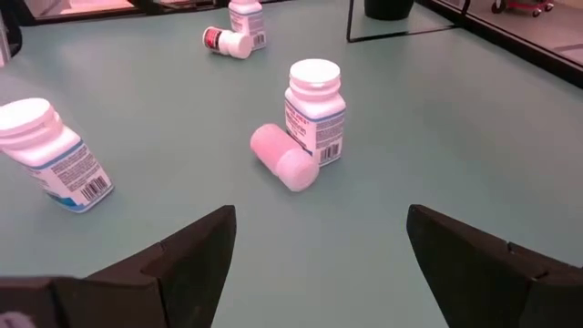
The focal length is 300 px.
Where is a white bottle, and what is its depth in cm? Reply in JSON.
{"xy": [41, 144], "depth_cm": 20.1}
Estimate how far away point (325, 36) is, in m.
0.477
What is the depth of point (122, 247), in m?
0.217
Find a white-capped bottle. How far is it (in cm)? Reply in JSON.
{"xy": [250, 22], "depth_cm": 41.9}
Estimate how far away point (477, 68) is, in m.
0.391
